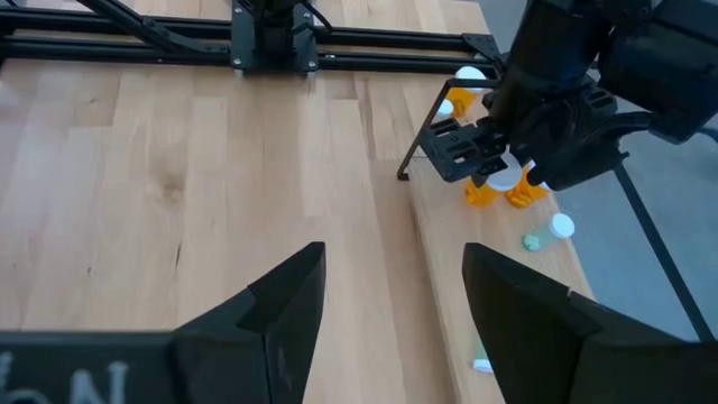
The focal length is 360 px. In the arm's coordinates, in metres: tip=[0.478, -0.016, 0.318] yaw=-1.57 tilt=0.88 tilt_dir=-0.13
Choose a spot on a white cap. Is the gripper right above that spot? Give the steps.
White cap: pixel (562, 226)
Where the gripper would land: (320, 359)
Error right in the picture ≈ 0.248 m
Error up in the picture ≈ 0.128 m
Picture right, in the arm's axes = (cos(yaw), sin(yaw)) = (cos(-1.57), sin(-1.57)) = (0.001, -1.000)
Picture up, in the arm's axes = (-sin(yaw), cos(yaw)) = (1.000, 0.001)
Move = error right × picture right + error up × picture up = 0.248 × (0.001, -1.000) + 0.128 × (1.000, 0.001) = (0.128, -0.248) m
Goal = tip + move = (0.478, -0.016) + (0.128, -0.248) = (0.606, -0.264) m
Length of the move = √(0.128² + (-0.248)²) = 0.279 m
Lined up (within 0.02 m)? 0.279 ≥ 0.02, so no
